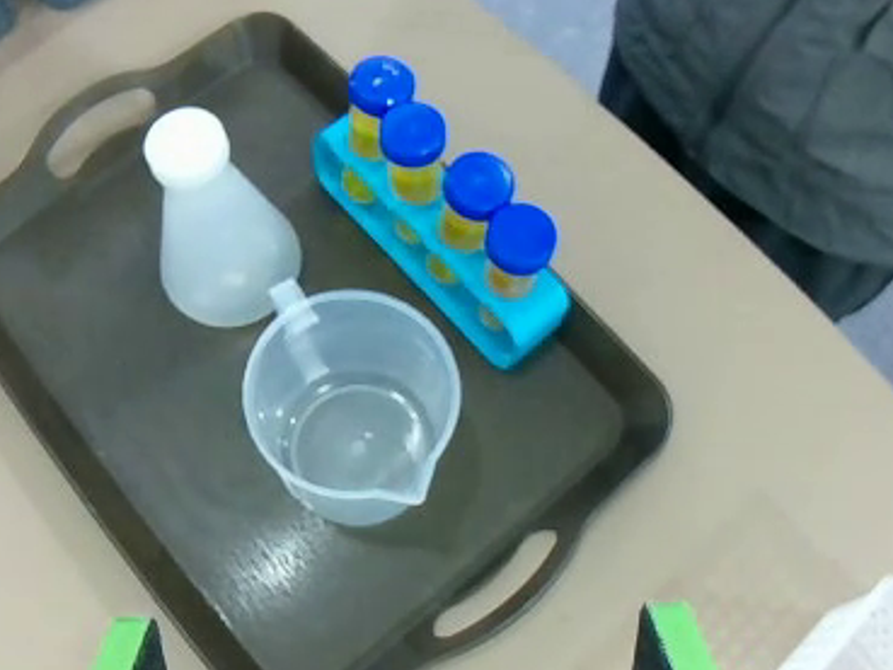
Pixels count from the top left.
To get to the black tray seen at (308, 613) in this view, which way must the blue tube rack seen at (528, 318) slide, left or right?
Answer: left
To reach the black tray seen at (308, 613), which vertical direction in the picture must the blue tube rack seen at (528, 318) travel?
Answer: down
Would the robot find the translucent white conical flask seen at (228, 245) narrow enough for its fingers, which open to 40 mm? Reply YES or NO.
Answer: NO
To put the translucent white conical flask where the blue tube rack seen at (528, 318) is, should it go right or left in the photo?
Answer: right
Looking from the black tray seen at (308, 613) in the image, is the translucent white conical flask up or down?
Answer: up
